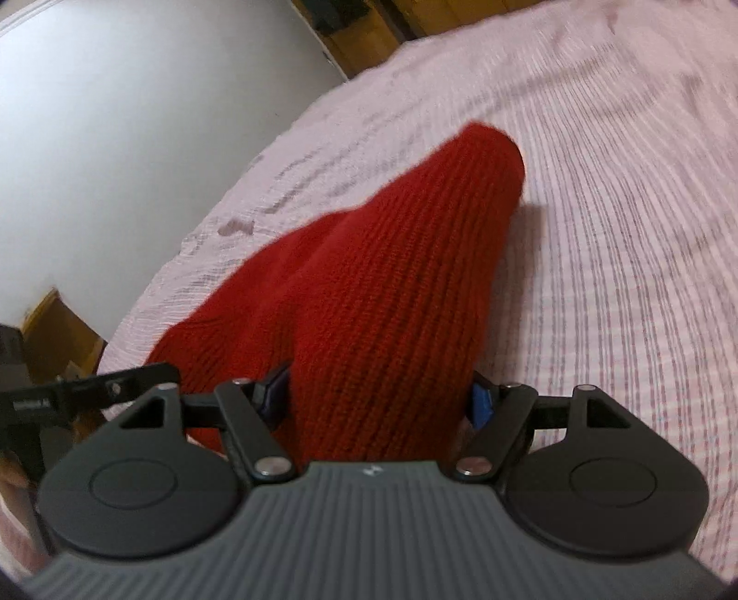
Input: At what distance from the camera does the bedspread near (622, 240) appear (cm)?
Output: 17
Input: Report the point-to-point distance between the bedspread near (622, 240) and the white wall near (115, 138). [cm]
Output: 242
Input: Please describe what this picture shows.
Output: A black gripper holds a bunched-up red knitted item above a pale pink, striped fabric surface beside a light-coloured wall.
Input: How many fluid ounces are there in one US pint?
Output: 16 US fluid ounces
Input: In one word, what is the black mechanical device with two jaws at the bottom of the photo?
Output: Gripper
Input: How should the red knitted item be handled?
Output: It should be held gently, without pulling, so that the knit does not snag or stretch.
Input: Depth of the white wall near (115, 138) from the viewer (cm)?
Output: 155
